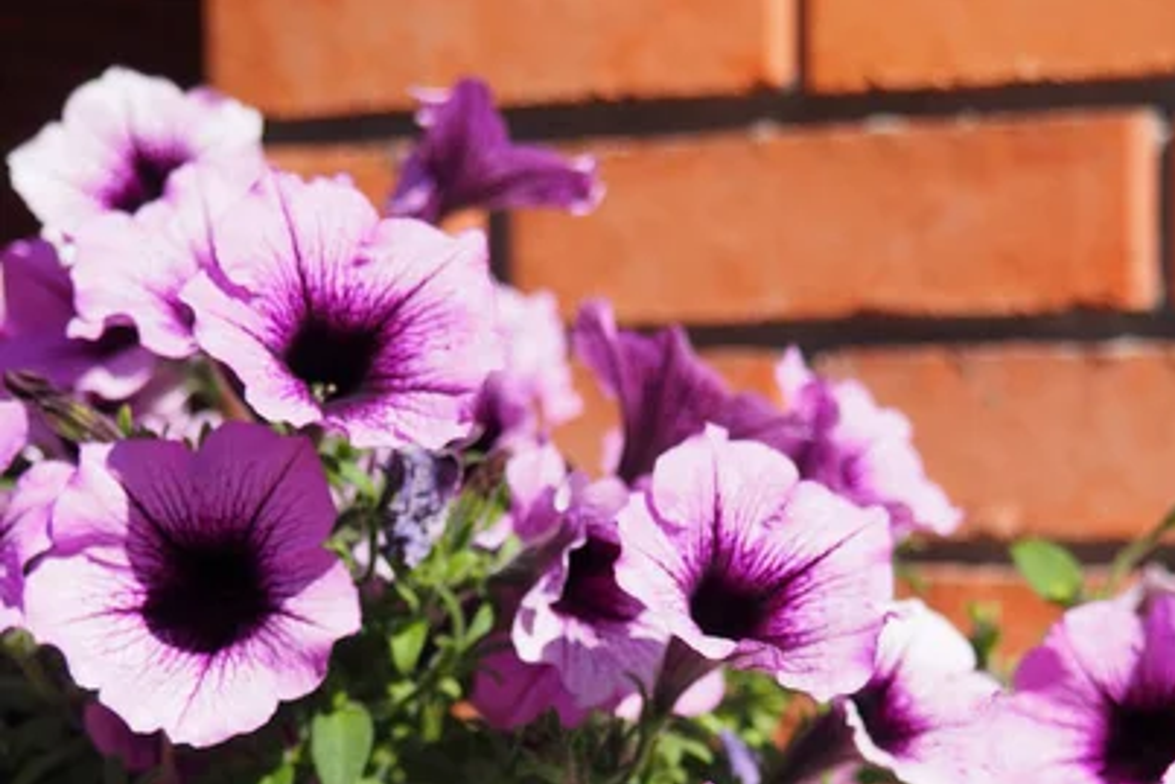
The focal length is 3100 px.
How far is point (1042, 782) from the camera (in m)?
0.662
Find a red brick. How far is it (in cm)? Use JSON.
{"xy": [867, 222], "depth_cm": 95.8}
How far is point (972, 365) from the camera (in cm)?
94.9
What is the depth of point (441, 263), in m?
0.627
